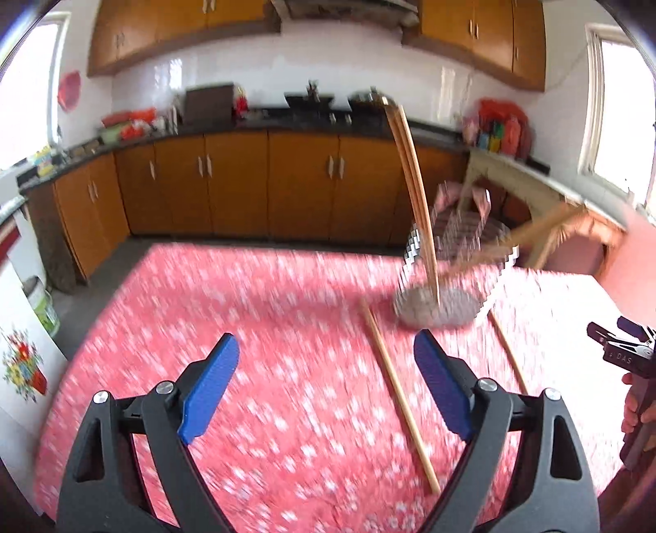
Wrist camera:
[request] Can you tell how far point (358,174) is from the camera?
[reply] Point (358,174) sits about 135 cm away.
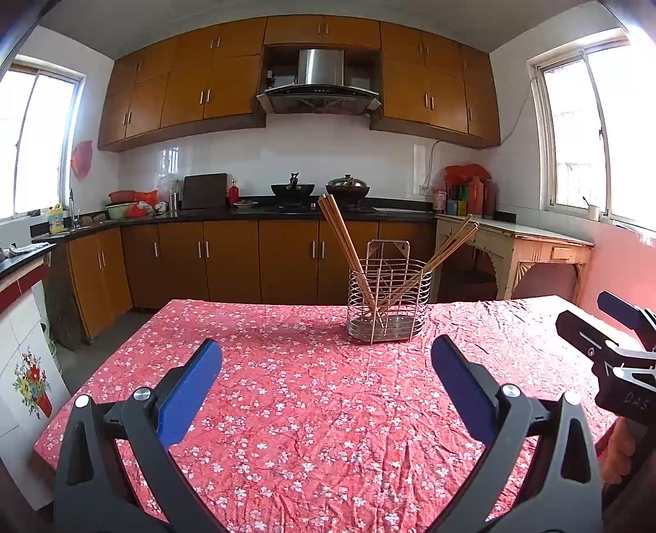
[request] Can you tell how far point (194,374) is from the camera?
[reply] Point (194,374) sits about 8 cm away.
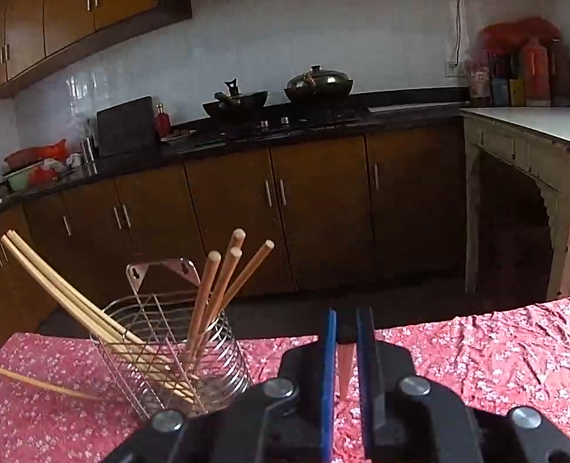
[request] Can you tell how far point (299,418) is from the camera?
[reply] Point (299,418) sits about 7 cm away.
